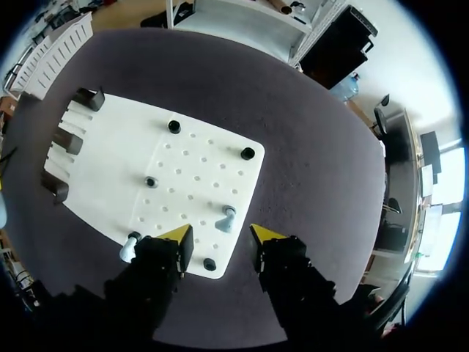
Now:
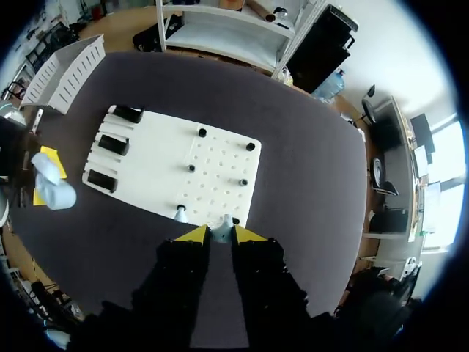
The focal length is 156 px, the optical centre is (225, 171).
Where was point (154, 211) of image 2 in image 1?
[105, 233]
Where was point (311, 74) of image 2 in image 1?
[325, 75]
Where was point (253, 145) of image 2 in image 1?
[251, 151]
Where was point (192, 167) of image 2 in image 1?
[151, 180]
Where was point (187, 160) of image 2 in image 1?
[147, 169]
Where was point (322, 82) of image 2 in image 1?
[336, 84]
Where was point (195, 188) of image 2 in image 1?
[156, 212]
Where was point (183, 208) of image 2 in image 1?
[135, 239]
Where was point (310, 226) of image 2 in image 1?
[314, 265]
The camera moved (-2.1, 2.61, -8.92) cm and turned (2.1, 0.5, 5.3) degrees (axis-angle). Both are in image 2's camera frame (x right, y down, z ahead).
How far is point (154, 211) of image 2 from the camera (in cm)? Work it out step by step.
Same point in image 1: (105, 233)
Lens distortion: too large to triangulate
Depth ~ 21.0 cm
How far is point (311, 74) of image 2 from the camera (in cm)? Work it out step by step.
Same point in image 1: (325, 75)
Lens distortion: too large to triangulate
Depth ~ 113.4 cm
